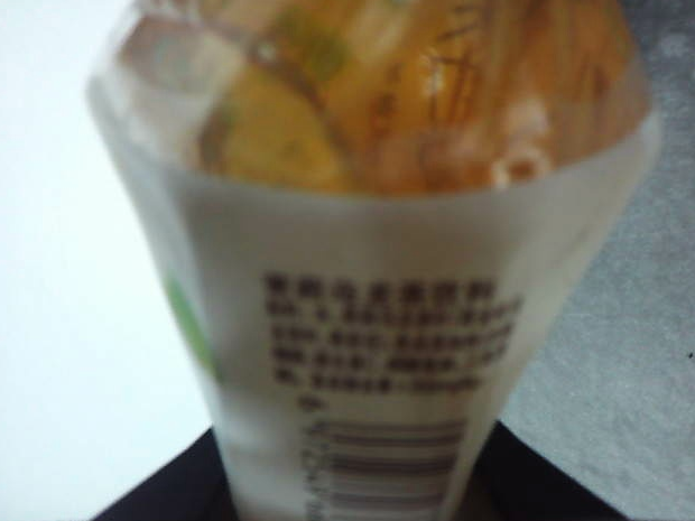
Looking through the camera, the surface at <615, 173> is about 22.5 cm away.
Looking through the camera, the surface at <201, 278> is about 23.2 cm away.
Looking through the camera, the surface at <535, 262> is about 24.4 cm away.
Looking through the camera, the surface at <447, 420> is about 9.3 cm away.
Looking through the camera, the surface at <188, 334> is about 23.6 cm away.
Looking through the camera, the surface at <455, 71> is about 24.0 cm away.
